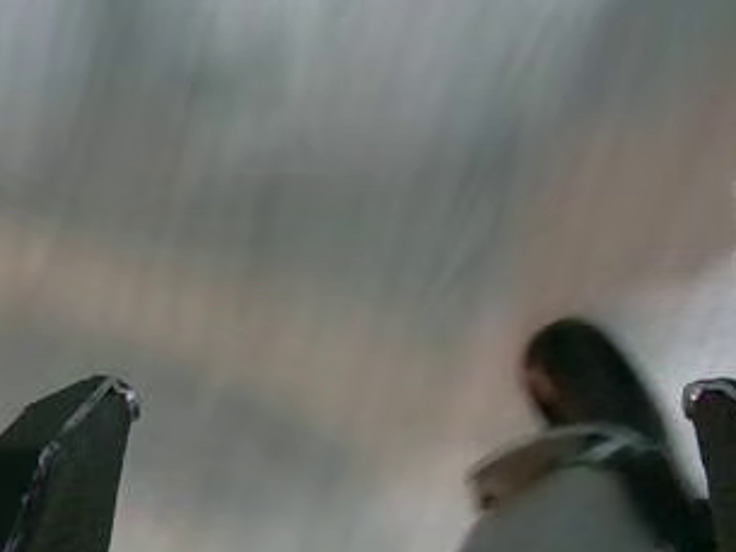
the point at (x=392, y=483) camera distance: 0.678 m
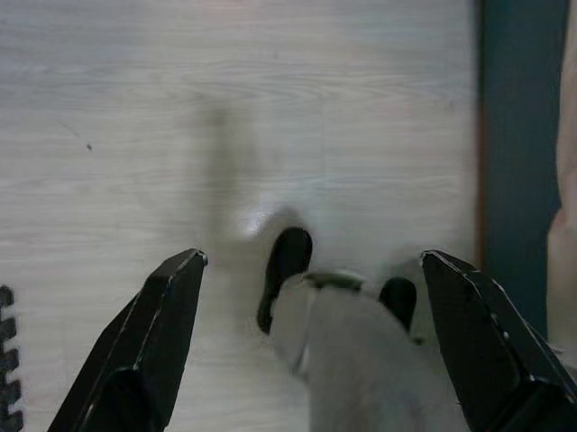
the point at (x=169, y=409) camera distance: 0.080 m
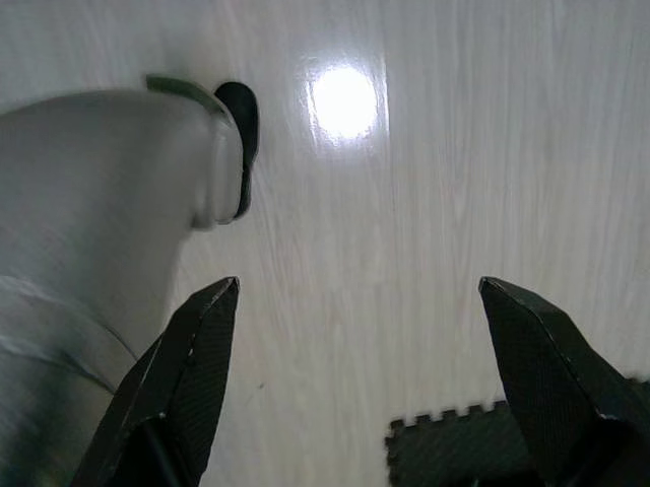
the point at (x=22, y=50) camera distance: 0.529 m
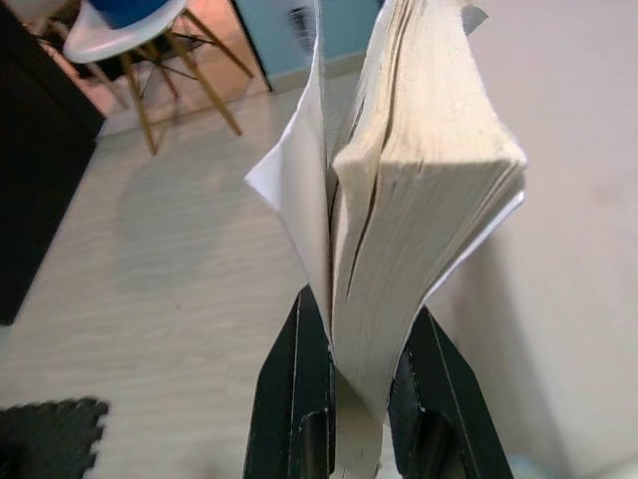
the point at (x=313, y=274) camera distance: 0.065 m
